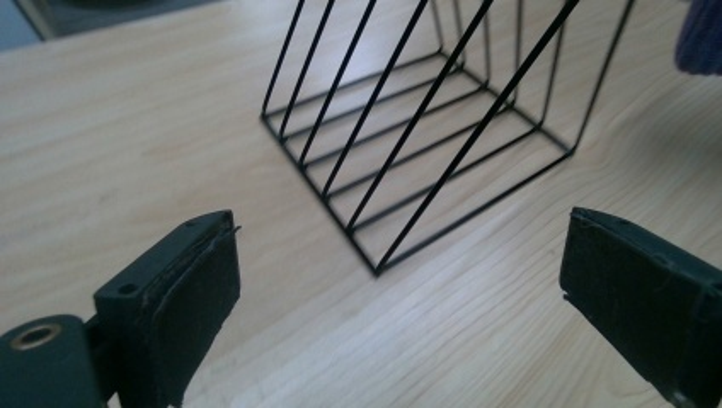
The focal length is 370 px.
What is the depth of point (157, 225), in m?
0.231
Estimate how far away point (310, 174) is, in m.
0.263
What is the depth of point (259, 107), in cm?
29.9
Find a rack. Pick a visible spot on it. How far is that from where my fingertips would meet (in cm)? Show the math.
Where the fingertips would meet: at (392, 228), depth ≈ 11.4 cm
Rack: at (479, 63), depth ≈ 35.6 cm
Ahead = object depth - fingertip depth = 35.6 - 11.4 = 24.2 cm
Right of the fingertips ≈ 10.4 cm
Down from the fingertips ≈ -14.4 cm
Total distance = √(ahead² + right² + down²) = √(24.2² + 10.4² + (-14.4)²) = 30.0 cm
